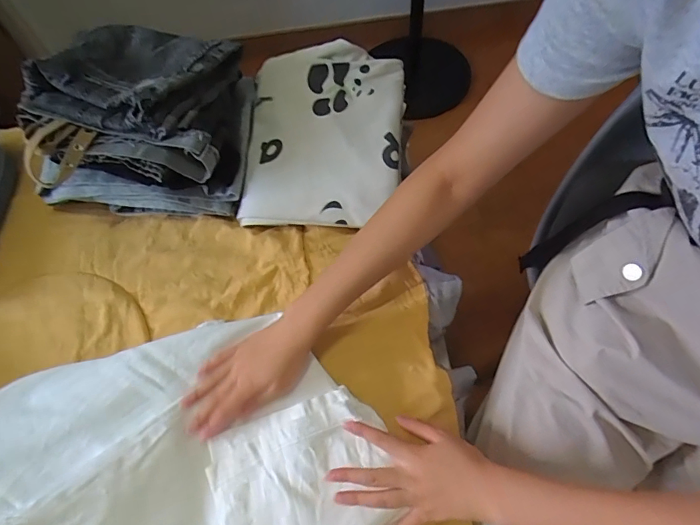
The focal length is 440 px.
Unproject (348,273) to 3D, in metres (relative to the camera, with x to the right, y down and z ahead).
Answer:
(-0.002, 0.011, 0.468)

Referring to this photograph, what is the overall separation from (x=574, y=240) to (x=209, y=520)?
0.507m

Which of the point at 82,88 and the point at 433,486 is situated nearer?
the point at 433,486

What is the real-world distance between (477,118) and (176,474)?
1.516ft

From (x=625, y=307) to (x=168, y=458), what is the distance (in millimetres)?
484

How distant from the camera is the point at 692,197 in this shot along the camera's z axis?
0.305 meters

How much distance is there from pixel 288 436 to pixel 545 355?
288 mm

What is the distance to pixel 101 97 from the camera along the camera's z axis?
496 mm

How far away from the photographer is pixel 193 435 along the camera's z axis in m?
0.475

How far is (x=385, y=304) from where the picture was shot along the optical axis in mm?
562

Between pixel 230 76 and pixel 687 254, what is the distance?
53.7 cm

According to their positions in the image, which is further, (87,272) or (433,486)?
(87,272)

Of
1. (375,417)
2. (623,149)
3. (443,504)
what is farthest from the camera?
(623,149)

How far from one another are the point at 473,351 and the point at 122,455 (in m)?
0.750

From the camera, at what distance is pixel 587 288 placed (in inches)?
17.92

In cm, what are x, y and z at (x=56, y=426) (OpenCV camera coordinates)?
(-31.0, 17.3, 46.2)

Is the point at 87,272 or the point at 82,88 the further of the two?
the point at 87,272

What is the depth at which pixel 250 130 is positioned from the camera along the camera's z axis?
1.976 ft

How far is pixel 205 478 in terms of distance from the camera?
0.464m

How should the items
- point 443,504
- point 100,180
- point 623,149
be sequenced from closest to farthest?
point 443,504, point 100,180, point 623,149

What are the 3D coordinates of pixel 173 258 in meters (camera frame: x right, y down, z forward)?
(-0.237, -0.005, 0.586)

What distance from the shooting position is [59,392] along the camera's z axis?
481 millimetres

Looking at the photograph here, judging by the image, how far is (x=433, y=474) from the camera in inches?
17.04
